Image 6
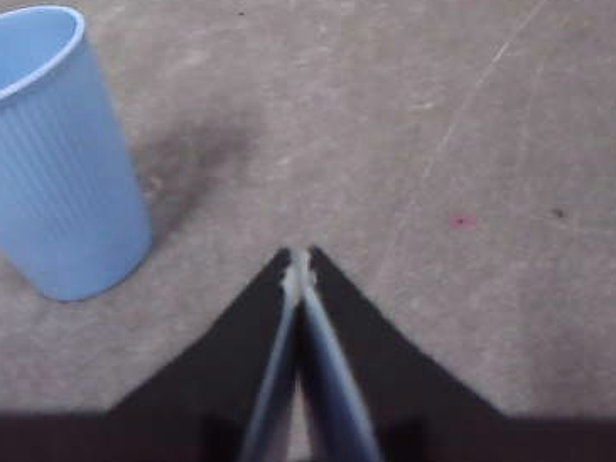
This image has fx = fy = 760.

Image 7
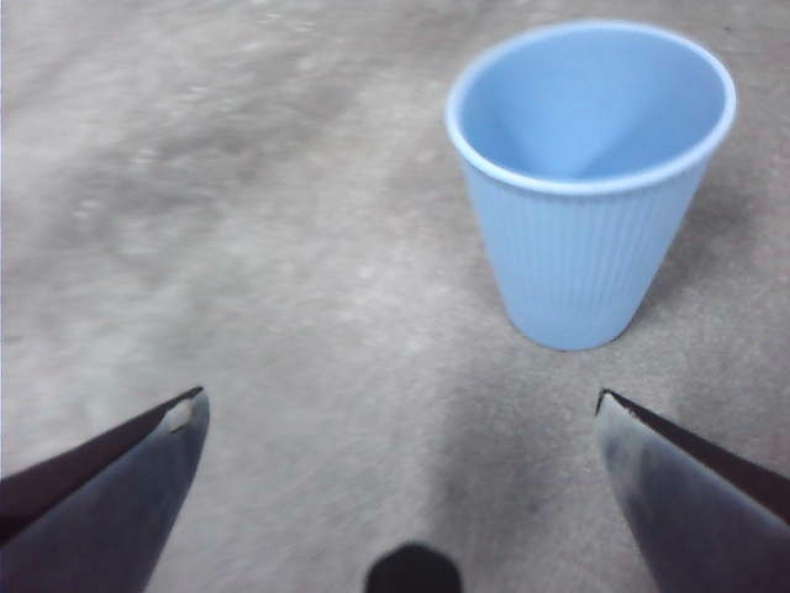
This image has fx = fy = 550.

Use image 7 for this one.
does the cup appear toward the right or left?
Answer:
Right
